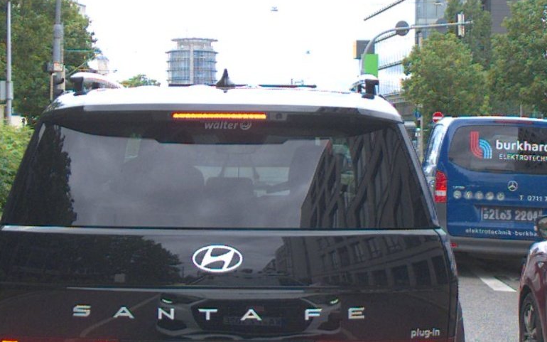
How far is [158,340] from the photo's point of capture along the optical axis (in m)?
3.70

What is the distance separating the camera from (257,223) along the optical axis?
3.78m

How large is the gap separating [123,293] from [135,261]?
0.12 metres

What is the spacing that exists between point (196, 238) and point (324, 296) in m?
0.47

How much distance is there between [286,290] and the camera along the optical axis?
3.76 metres

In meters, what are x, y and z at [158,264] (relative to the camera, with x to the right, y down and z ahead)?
(-0.37, 0.29, 3.70)

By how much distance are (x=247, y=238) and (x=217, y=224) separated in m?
0.12

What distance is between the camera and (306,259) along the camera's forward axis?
371 centimetres

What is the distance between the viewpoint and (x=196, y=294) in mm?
3716

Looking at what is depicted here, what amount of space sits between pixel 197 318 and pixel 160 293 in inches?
6.1

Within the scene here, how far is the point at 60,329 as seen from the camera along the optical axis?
3.80 m

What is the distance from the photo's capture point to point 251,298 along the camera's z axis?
3.73 m

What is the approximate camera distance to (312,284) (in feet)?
12.5

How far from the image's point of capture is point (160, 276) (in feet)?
12.1

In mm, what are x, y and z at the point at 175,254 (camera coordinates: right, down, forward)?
(-327, 262, 3803)

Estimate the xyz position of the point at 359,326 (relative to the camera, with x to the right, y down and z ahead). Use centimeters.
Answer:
(28, 48, 376)

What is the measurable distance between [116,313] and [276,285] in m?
0.55

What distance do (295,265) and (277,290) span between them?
103mm
